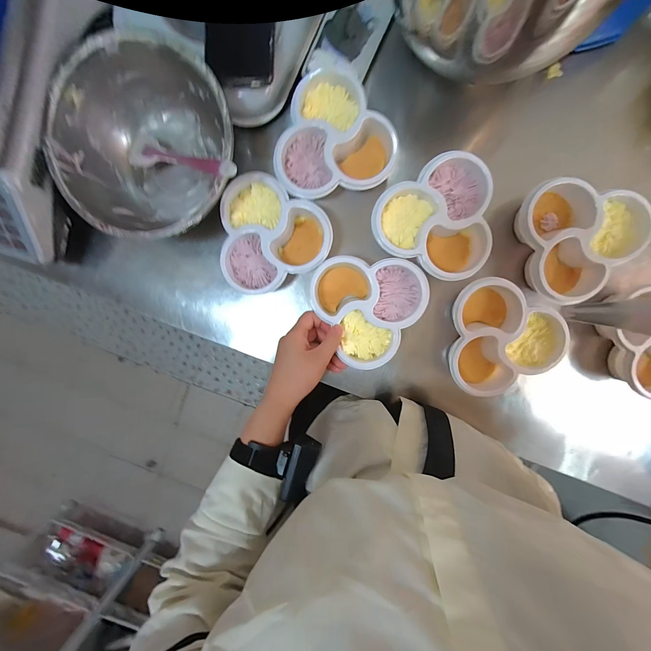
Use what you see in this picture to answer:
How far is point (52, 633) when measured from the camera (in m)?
0.864

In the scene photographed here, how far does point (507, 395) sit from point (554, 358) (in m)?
0.081

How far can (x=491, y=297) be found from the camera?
36.5cm

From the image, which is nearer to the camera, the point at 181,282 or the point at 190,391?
the point at 181,282

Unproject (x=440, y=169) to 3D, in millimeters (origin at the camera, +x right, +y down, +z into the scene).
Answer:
(139, -188, 342)

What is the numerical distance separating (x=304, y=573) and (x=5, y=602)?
143.9 cm

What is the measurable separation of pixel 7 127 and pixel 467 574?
54.2 cm

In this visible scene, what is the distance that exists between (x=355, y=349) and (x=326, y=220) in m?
0.164

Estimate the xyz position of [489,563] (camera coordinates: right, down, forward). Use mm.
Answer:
(92, 135, 160)

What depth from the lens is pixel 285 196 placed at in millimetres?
346

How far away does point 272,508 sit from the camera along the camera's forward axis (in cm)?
31.4

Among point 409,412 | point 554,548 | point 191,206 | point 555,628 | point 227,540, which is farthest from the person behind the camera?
point 191,206

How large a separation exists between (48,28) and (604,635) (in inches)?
24.92

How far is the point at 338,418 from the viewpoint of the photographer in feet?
1.255

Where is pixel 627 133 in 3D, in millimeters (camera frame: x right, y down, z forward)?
(402, -256, 378)

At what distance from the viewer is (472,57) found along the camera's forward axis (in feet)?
0.962

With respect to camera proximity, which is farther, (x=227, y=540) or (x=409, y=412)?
(x=409, y=412)

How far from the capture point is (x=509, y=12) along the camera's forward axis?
0.256 meters

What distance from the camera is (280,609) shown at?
0.509 feet

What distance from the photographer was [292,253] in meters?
0.377

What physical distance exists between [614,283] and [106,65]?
671mm

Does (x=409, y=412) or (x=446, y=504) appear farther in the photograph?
(x=409, y=412)

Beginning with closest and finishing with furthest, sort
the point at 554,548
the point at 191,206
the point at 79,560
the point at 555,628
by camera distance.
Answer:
1. the point at 555,628
2. the point at 554,548
3. the point at 191,206
4. the point at 79,560
